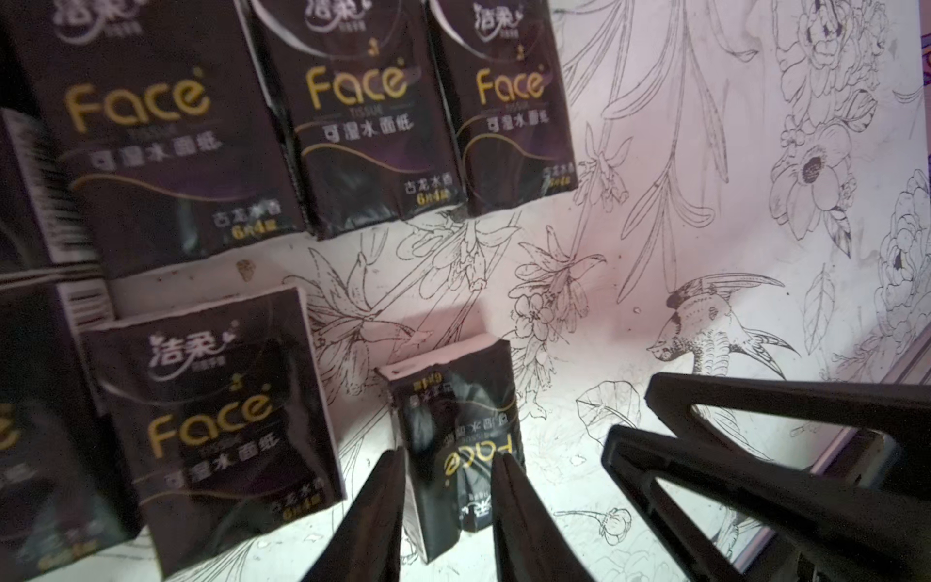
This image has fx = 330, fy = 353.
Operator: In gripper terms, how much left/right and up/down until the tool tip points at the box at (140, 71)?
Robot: Roughly 67 mm to the left and 95 mm up.
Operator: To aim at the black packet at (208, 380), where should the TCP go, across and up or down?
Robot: 60 mm to the left and 32 mm up, roughly.
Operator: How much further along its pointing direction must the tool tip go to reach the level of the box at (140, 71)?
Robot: It's 21 mm.
